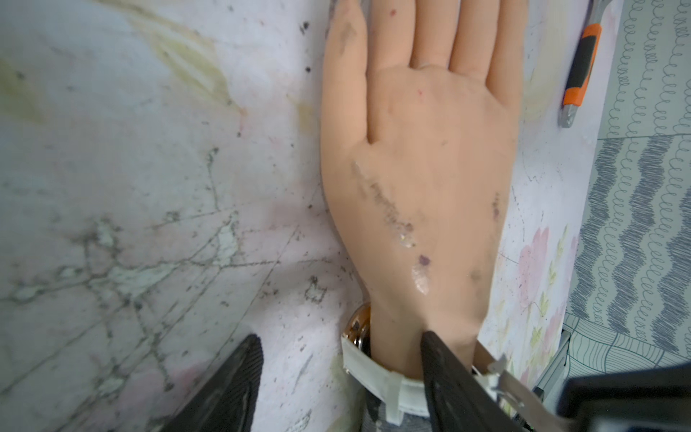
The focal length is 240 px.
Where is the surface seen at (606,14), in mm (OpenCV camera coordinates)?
(377, -260, 342)

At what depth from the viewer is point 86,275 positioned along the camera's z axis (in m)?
0.065

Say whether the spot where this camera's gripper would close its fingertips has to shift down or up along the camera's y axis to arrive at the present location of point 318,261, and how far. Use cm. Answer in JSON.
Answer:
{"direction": "up", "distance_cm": 2.9}

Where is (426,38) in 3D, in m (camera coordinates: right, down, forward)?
(0.033, -0.062, 0.093)

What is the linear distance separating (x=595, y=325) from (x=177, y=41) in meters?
0.781

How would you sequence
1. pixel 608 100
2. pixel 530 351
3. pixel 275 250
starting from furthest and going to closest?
pixel 608 100 → pixel 530 351 → pixel 275 250

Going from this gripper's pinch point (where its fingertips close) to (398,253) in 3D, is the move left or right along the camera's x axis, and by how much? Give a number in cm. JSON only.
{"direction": "right", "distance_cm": 2.0}

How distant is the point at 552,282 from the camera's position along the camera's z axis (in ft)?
1.238

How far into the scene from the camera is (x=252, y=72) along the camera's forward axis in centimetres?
8.2

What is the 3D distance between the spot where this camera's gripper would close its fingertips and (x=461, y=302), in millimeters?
50

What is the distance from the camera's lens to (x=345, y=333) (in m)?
0.121

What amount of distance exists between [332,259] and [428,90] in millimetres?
76

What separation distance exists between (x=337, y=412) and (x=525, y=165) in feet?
0.849

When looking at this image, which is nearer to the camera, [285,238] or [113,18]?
[113,18]

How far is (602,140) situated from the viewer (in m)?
0.487

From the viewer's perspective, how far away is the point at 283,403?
10.8cm

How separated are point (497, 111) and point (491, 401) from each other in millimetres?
98

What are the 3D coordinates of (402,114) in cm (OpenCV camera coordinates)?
(2.2, -3.2, 8.6)

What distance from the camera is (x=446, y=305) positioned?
9.4 centimetres

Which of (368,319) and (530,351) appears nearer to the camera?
(368,319)

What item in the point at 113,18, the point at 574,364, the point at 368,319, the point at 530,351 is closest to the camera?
the point at 113,18

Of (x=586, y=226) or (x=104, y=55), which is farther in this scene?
(x=586, y=226)

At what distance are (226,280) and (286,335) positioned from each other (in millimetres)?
37

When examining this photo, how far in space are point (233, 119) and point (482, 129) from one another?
0.313ft

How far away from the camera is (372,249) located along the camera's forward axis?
0.086 m

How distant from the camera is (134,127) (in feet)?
0.217

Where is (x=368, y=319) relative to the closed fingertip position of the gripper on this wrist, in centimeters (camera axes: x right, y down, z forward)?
(1.4, 0.2, 3.0)
